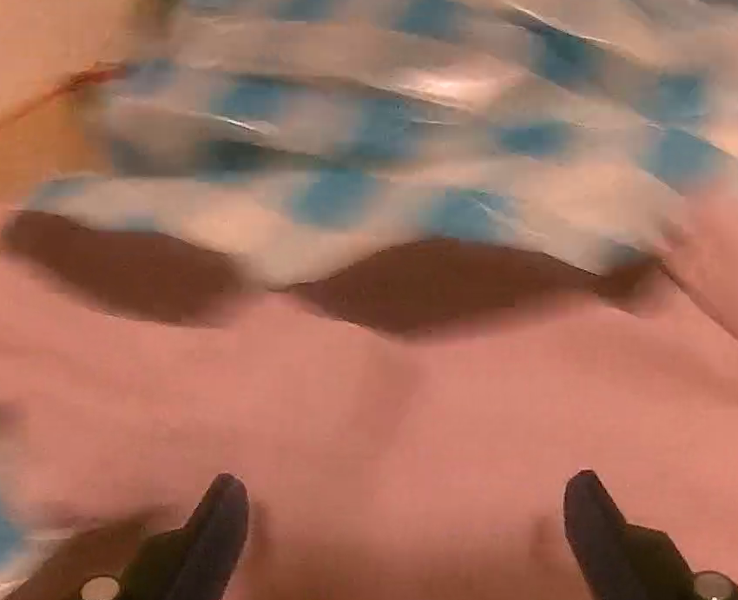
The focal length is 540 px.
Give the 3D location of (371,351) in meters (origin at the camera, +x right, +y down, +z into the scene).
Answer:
(0.001, 0.023, 0.241)

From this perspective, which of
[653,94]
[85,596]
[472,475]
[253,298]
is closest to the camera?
[85,596]

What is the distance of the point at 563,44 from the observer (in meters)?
0.39

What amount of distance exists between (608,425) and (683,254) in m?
0.09

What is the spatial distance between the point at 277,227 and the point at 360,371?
0.685ft

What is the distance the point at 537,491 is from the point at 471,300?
102 mm

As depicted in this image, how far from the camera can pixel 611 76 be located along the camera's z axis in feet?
1.25

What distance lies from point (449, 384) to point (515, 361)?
2.9 cm

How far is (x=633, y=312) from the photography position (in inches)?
8.48

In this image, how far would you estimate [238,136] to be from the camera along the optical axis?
43.9cm

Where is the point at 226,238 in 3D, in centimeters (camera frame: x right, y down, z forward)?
(-11.2, -4.9, 41.3)

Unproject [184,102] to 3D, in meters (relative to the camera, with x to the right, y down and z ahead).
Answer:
(-0.163, -0.176, 0.433)

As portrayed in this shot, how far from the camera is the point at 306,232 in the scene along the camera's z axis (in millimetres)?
396

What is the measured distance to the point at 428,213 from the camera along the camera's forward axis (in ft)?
1.20

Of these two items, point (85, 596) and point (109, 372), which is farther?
point (109, 372)

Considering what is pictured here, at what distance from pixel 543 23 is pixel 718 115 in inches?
6.40

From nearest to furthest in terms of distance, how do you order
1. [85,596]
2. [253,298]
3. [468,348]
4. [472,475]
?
[85,596], [472,475], [468,348], [253,298]

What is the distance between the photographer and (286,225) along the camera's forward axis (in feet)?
1.34

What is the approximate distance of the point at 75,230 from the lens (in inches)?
13.94

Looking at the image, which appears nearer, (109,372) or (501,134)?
(109,372)

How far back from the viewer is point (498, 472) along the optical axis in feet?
0.60

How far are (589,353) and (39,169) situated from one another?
535 mm

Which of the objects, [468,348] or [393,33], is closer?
[468,348]
